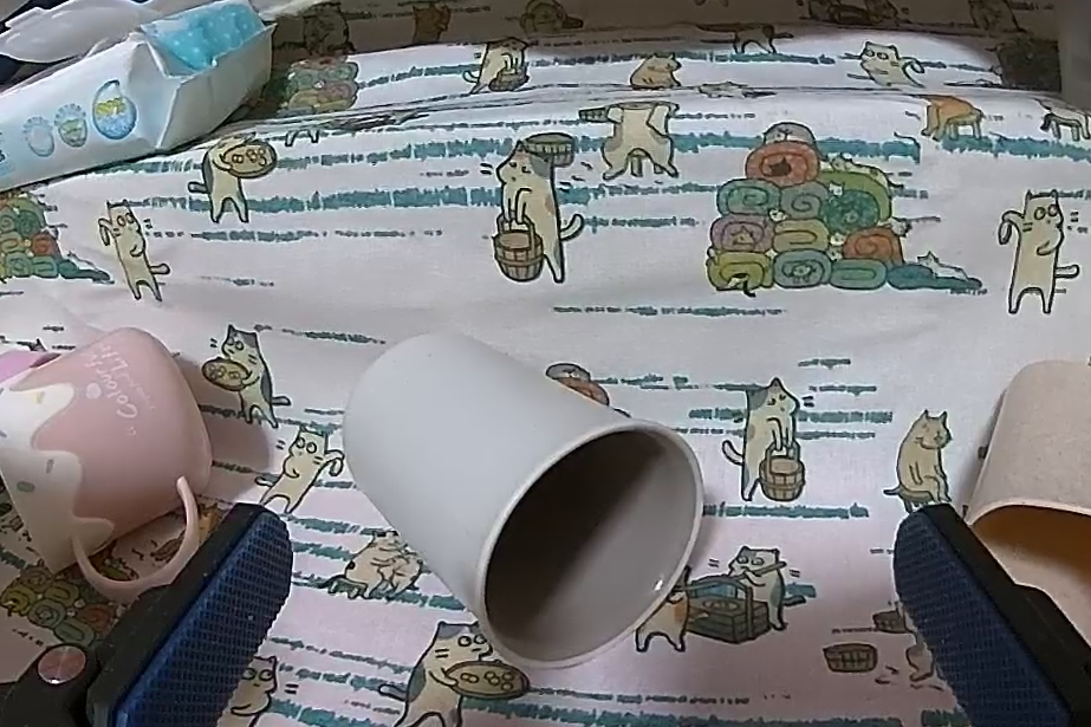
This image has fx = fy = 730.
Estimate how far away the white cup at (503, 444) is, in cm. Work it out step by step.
Actual size ≈ 12.8 cm
Endpoints: (412, 339), (648, 612)
Size in pixels = sqrt((648 - 412)^2 + (612 - 339)^2) = 361 px
Depth = focal length * actual size / size in pixels = 730 * 12.8 / 361 = 25.9 cm
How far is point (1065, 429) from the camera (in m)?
0.195
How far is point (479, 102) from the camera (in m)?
0.305
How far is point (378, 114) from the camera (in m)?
0.303
